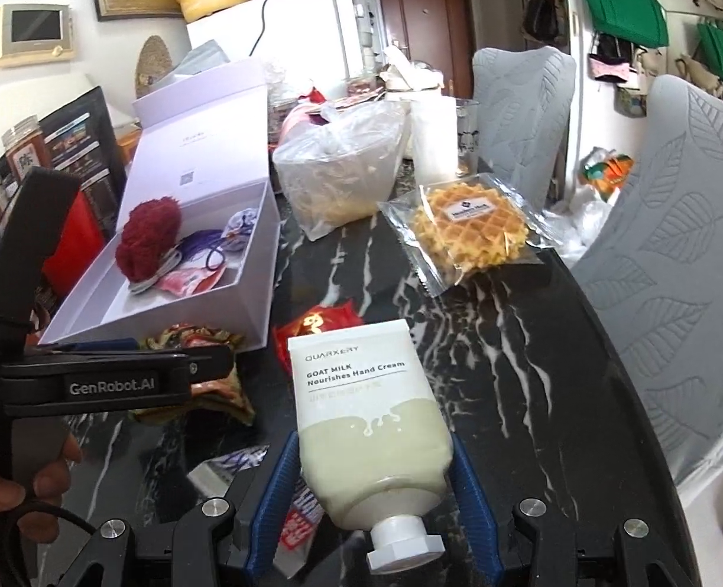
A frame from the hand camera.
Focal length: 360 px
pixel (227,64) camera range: 0.458 m
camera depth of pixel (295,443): 0.109 m
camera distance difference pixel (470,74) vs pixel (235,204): 2.857 m
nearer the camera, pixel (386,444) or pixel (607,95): pixel (386,444)
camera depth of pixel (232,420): 0.215 m
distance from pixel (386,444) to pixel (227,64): 0.580 m
